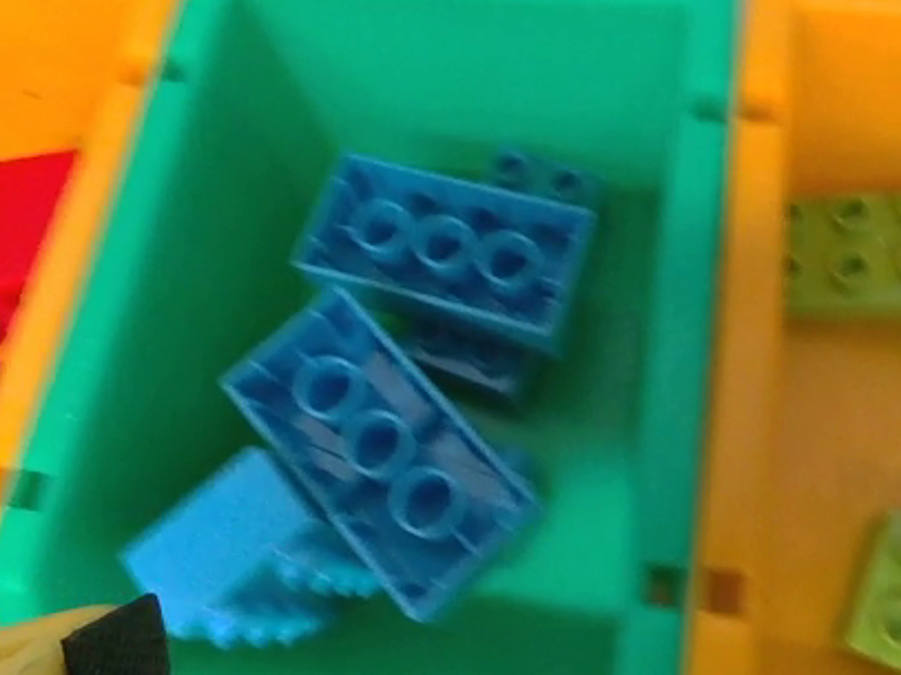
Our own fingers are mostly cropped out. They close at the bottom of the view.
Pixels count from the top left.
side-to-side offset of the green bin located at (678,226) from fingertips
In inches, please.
right by 0.8
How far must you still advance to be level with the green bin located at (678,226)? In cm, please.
8.2
